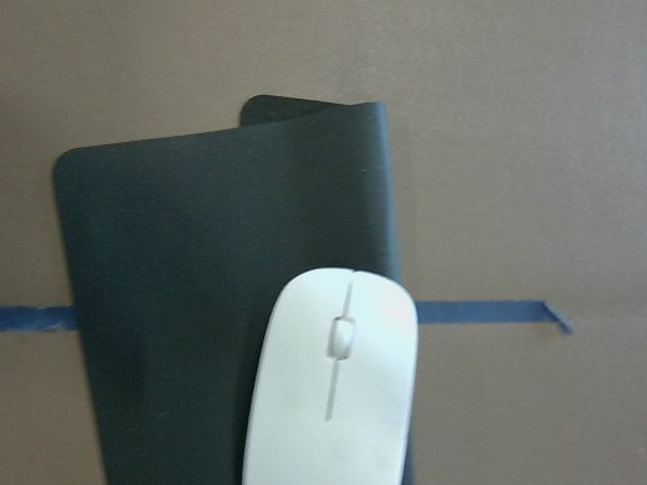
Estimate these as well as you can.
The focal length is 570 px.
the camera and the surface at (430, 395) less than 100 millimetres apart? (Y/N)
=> N.
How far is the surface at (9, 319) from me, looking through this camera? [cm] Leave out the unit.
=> 22.3
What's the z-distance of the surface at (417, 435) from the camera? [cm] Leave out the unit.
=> 23.9
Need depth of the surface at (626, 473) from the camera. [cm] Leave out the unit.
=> 25.0
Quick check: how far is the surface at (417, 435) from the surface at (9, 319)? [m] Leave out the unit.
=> 0.169
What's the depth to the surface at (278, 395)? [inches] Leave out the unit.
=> 8.7
